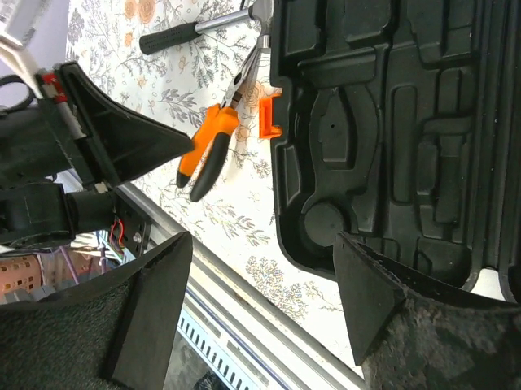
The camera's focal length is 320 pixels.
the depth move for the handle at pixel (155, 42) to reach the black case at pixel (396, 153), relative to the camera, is closer
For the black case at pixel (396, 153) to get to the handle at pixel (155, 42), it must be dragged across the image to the left.
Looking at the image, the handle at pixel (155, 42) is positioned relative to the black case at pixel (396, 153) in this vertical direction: up.
